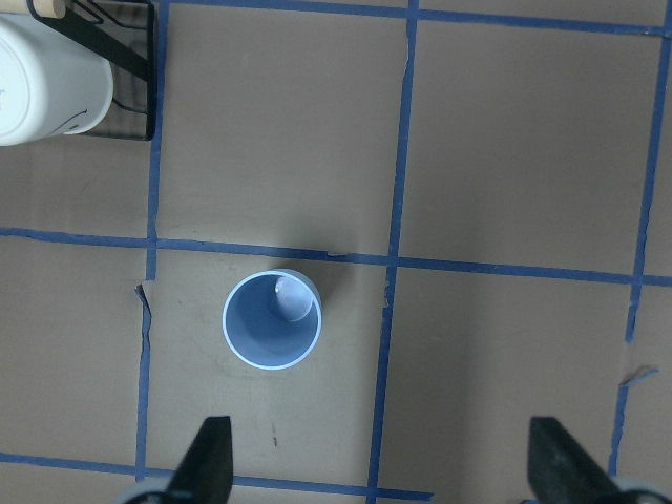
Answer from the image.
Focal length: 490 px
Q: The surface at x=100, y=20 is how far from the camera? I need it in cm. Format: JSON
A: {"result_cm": 46.1}
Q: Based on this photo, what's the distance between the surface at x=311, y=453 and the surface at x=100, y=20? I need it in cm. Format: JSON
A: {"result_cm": 47.3}
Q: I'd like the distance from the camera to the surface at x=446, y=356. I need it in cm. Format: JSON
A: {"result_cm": 49.1}
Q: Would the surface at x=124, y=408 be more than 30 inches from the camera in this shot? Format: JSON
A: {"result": false}
